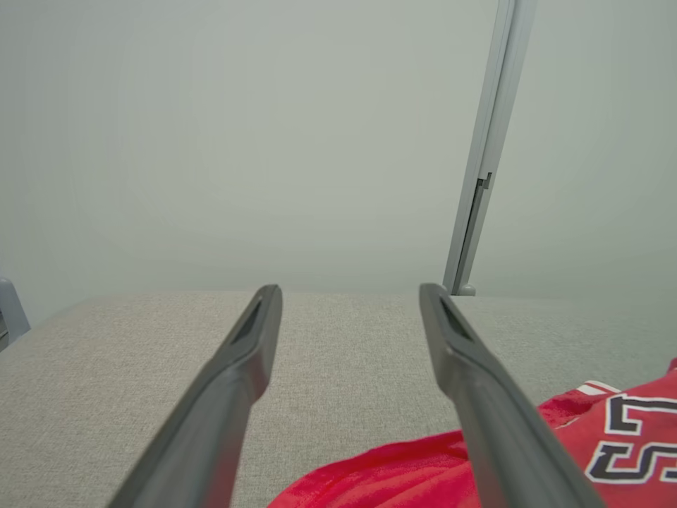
How far off is the point at (233, 408) from whoever took this picture? Give it in cm.
7.2
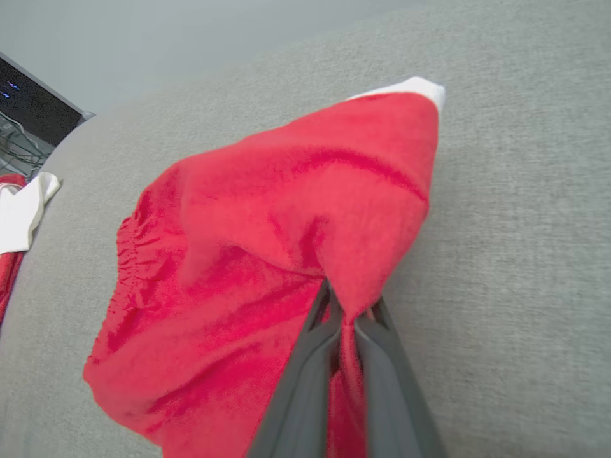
How far off is the point at (51, 399) from whoever took this picture? Give it in cm.
23.2
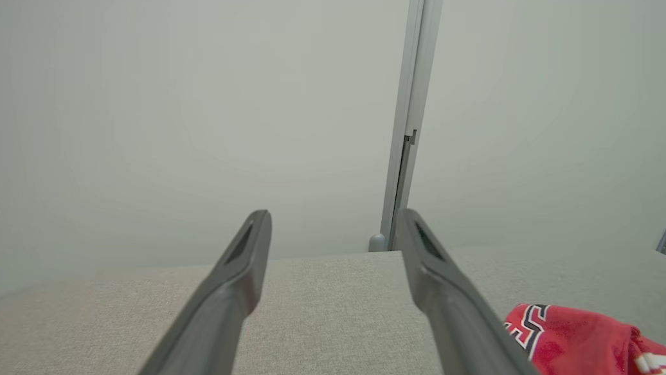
How far off is the point at (42, 273) from whoever took this picture? Give it in cm.
64.4
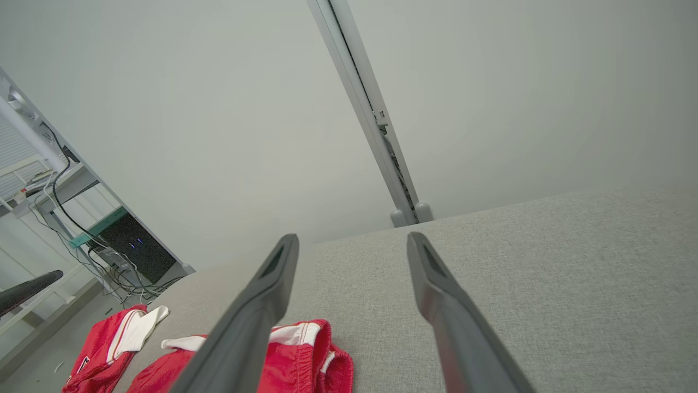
How far off is the point at (227, 77) from whoever took this picture? Give it in cm.
65.2
